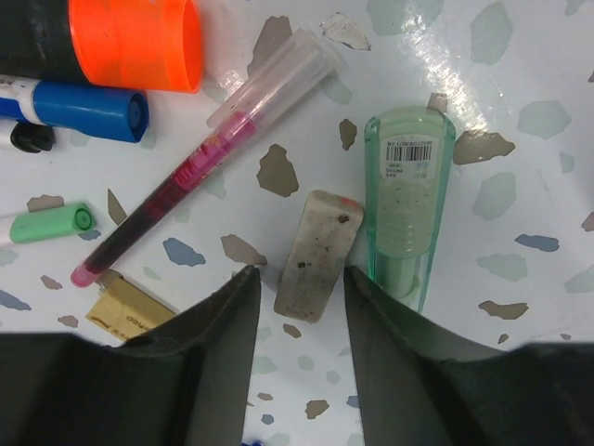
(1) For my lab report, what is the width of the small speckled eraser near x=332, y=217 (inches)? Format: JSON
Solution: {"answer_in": 0.8}
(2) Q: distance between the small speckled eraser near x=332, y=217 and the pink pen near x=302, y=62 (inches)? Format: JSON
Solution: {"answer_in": 2.0}
